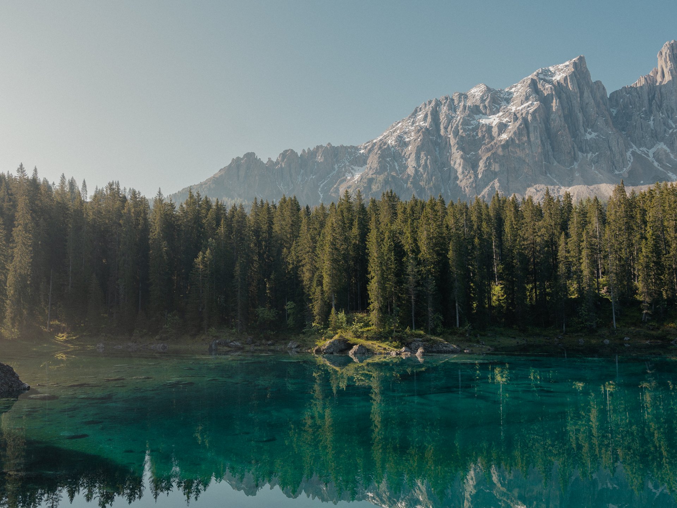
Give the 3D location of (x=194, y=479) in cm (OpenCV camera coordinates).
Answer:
(-611, 953, 1667)

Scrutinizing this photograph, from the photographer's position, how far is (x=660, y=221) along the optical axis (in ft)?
227

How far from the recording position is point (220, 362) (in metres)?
51.2

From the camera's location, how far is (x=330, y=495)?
618 inches

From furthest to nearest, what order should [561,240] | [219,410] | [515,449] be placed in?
[561,240], [219,410], [515,449]

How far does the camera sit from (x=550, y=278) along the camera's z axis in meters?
75.0

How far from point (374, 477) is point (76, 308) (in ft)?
241

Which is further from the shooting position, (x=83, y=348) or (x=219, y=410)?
(x=83, y=348)

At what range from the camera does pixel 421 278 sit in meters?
64.2

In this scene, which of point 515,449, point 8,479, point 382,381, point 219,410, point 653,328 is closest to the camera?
point 8,479

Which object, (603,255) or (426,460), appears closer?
(426,460)

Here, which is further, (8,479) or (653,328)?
(653,328)

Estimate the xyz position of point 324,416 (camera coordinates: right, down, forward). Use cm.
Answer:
(-95, 1086, 2634)

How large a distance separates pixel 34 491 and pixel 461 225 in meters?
71.5

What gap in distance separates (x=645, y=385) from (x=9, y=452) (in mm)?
44702

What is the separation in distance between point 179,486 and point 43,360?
47.3 m

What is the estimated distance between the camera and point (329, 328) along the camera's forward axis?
213ft

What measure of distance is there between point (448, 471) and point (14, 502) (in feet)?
54.6

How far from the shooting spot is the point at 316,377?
40.3m

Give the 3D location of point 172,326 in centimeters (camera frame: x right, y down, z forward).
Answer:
(-3000, 1317, 7125)

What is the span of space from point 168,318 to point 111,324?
33.0 ft

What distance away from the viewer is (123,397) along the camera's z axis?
30.7 metres

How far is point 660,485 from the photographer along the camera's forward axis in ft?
52.5
